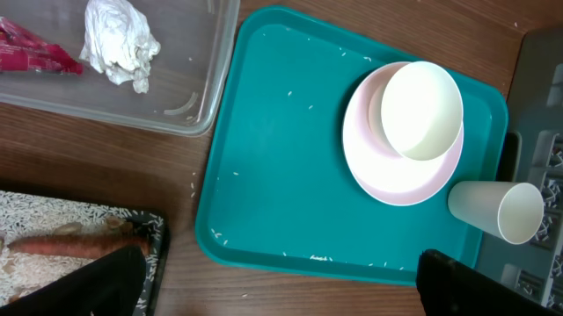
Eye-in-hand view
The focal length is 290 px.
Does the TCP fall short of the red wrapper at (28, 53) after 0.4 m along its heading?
Nope.
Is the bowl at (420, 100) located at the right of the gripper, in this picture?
Yep.
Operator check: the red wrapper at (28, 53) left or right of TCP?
Left.
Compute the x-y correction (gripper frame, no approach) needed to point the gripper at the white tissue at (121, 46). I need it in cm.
Left: 14.5 cm and up: 5.0 cm.
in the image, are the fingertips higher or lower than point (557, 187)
Lower.
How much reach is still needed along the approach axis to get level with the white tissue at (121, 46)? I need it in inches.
Around 8.0 in.
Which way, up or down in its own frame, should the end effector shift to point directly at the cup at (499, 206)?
Down.
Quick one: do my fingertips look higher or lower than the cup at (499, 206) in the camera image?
Lower.
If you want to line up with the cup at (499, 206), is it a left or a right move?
Right.
